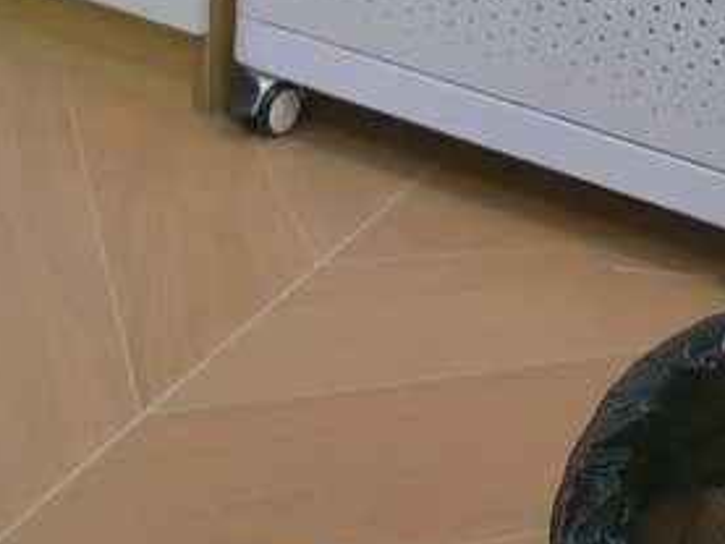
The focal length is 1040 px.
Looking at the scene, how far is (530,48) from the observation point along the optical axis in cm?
77.1

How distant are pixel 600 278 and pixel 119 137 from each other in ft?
1.345

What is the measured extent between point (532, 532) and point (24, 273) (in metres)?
0.378

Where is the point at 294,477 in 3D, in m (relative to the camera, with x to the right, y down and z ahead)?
(-0.036, 0.114, 0.577)

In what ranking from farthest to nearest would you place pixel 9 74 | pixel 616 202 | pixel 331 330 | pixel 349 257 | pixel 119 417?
pixel 9 74
pixel 616 202
pixel 349 257
pixel 331 330
pixel 119 417

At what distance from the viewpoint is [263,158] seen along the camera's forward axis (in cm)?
89.1

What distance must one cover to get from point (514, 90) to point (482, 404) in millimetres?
270

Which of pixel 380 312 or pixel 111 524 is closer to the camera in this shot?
pixel 111 524

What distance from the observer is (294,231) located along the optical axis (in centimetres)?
79.6

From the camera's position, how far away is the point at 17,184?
811 millimetres

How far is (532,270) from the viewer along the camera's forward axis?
78.5cm

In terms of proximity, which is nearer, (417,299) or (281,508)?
(281,508)

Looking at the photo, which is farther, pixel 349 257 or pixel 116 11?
pixel 116 11

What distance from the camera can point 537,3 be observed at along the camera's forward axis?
2.469ft

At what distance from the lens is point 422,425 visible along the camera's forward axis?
0.625m

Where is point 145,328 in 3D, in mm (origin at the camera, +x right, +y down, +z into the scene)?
(-134, 36, 678)

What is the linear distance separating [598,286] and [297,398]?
0.270m

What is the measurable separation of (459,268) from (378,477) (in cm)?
23.8

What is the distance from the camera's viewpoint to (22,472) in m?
0.565

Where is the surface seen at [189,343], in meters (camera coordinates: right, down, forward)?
(-0.105, 0.046, 0.669)

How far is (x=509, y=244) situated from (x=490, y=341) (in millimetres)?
135

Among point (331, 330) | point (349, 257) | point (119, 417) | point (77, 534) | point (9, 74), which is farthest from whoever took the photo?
point (9, 74)

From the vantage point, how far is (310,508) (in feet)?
1.832
